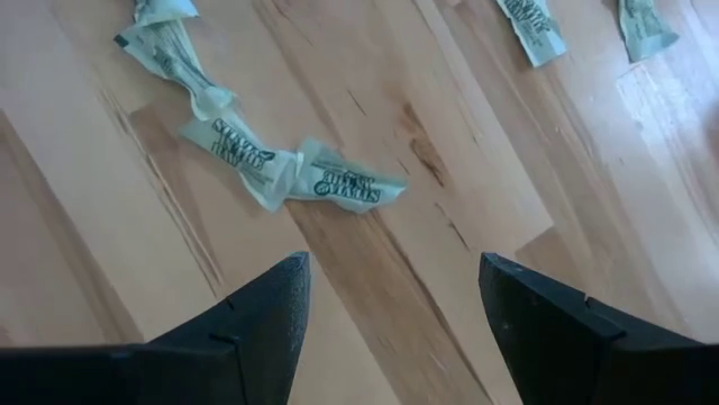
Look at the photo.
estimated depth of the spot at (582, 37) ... 9 inches
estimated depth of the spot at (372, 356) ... 8 inches
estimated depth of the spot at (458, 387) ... 8 inches
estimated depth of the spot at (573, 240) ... 9 inches
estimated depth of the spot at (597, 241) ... 9 inches
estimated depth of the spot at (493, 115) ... 8 inches
